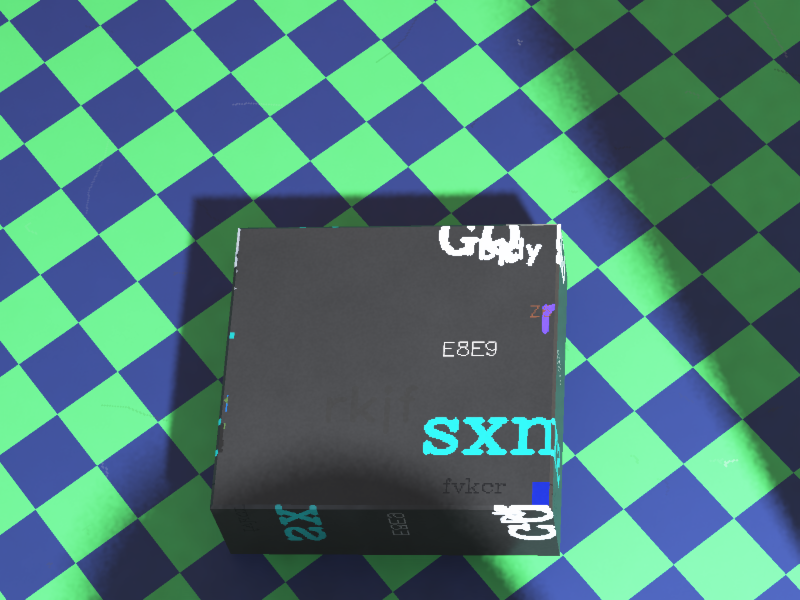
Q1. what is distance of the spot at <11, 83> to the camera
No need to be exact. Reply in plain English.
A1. The scene depth at the spot at <11, 83> is 27 inches.

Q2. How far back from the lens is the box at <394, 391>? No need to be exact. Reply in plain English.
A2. Measured from the camera, the box at <394, 391> is 23 inches away.

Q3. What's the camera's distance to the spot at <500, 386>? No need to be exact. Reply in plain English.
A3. In this image, the depth of the spot at <500, 386> is roughly 23 inches.

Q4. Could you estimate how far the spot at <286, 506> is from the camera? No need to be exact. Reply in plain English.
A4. The spot at <286, 506> lies at roughly 23 inches from the camera.

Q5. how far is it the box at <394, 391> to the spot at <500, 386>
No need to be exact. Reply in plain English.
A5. Measured in 3D, the distance from the box at <394, 391> to the spot at <500, 386> is 1 inch.

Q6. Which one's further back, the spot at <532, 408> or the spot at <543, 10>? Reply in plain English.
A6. Of the pair the spot at <532, 408> and the spot at <543, 10>, the one farther out is the spot at <543, 10>.

